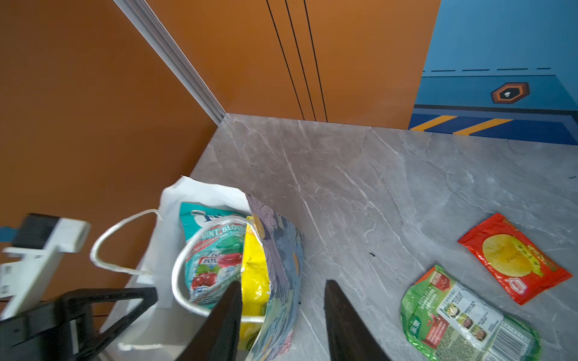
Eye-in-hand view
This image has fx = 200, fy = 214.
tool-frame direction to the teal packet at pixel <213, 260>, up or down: down
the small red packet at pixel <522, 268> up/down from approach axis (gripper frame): down 6.8 inches
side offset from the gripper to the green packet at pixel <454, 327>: right 10.4 inches
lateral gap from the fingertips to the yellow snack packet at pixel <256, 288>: left 1.3 inches
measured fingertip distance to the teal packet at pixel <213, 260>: 8.9 inches
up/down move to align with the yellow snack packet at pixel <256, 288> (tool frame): down 5.1 inches
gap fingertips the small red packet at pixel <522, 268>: 17.3 inches
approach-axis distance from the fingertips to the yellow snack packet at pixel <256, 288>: 3.7 inches
